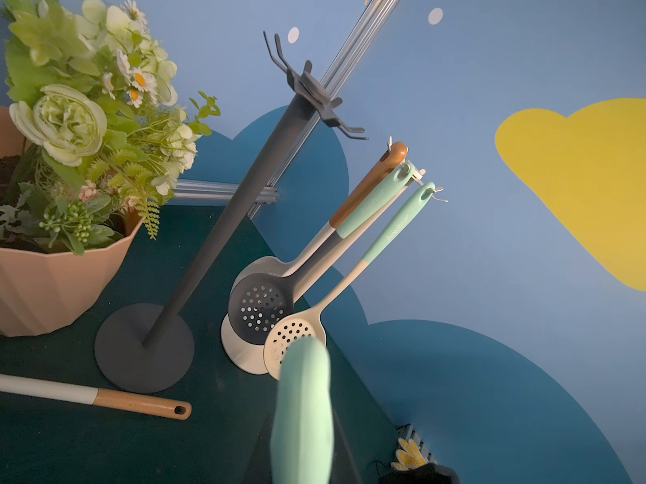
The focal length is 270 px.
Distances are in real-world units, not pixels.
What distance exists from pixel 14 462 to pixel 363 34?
81.0 cm

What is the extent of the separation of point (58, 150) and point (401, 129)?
0.572m

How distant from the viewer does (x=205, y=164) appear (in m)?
0.592

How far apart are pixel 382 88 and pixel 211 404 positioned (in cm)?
65.5

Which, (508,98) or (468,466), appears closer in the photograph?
(508,98)

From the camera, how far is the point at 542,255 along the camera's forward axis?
52.8 cm

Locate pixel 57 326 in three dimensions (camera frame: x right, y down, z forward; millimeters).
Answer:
(-330, 97, 297)

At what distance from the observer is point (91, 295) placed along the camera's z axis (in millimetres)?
301

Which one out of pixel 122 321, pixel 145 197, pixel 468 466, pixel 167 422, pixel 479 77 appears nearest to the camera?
pixel 145 197

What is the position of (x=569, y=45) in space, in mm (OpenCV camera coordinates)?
(375, -282, 486)

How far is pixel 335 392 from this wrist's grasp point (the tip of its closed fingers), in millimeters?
555

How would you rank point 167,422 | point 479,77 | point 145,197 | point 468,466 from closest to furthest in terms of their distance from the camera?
point 145,197
point 167,422
point 479,77
point 468,466

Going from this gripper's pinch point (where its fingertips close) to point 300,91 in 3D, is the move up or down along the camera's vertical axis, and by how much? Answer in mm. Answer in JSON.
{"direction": "up", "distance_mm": 150}

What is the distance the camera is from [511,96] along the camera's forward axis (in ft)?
1.716

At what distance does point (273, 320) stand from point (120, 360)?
21.7 centimetres

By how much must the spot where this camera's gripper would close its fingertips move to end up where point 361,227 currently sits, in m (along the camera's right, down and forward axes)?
(0.056, -0.073, 0.257)

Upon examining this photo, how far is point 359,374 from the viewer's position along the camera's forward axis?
2.382ft

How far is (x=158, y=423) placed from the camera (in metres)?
0.325

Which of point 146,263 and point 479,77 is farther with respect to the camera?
point 479,77

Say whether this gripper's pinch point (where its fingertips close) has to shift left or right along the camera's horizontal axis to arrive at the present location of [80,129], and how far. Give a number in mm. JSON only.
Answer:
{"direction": "left", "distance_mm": 182}

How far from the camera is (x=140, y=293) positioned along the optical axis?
41.4 centimetres

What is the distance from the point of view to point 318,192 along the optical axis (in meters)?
0.718

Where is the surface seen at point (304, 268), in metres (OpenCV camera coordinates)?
(-0.029, 0.038, 0.388)

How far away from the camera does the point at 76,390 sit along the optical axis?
0.262 metres

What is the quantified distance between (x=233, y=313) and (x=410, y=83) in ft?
1.776

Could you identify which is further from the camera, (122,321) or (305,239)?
(305,239)

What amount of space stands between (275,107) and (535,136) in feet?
1.599
